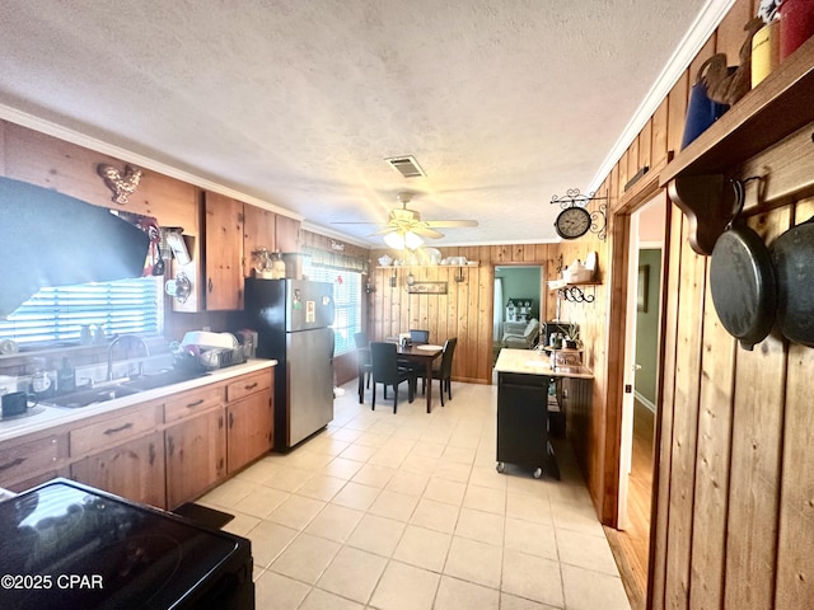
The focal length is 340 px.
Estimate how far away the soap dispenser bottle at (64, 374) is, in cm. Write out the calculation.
Endpoints: (65, 357), (65, 392)
True size ≈ 21.5 cm
Apparent size = 392 − 357 = 35 px
Depth = focal length × true size / apparent size = 340 × 21.5 / 35 = 208.9 cm
